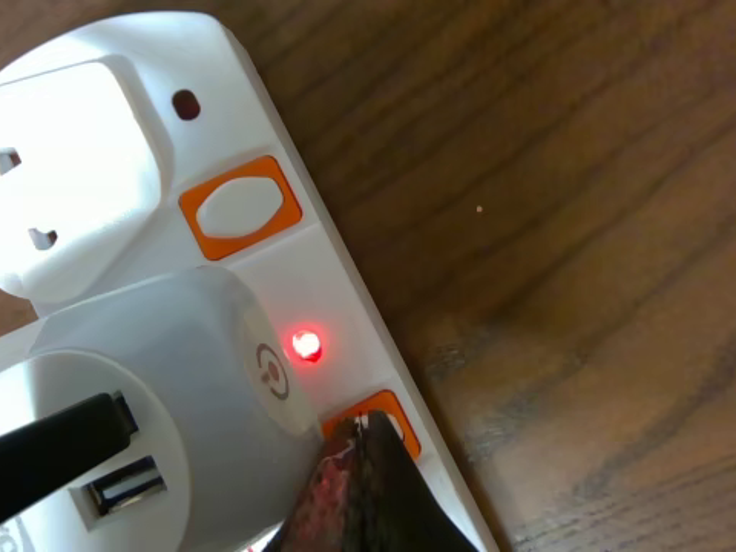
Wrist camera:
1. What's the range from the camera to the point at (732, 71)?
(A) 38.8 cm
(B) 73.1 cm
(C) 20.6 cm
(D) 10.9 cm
D
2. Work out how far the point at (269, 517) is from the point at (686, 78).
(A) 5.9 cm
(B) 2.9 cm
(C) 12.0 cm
C
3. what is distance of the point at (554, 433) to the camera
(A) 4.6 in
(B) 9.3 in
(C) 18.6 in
A
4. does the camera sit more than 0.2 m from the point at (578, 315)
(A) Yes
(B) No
B
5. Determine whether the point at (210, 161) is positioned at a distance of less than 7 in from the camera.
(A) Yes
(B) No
A
